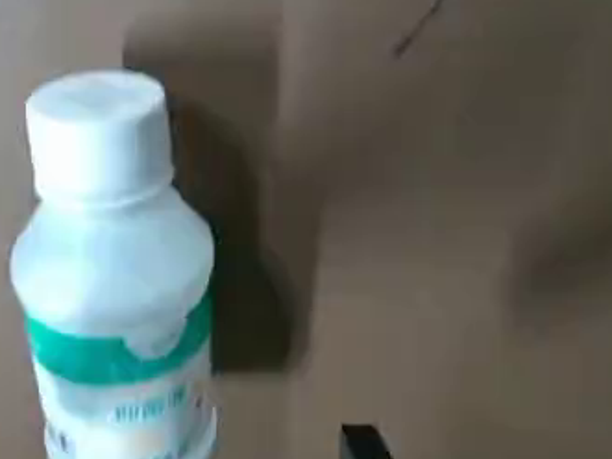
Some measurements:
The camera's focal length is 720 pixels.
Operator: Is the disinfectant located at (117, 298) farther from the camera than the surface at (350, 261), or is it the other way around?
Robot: The surface at (350, 261)
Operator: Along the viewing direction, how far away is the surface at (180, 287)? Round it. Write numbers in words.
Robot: Fifteen centimetres
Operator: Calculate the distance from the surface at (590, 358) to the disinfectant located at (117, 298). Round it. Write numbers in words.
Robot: Twelve centimetres
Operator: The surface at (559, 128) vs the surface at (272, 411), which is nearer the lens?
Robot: The surface at (559, 128)
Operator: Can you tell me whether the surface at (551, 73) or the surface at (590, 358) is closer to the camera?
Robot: The surface at (551, 73)
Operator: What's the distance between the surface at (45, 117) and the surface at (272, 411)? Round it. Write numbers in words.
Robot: Twelve centimetres
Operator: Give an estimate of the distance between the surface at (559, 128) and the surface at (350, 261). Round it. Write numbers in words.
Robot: Six centimetres
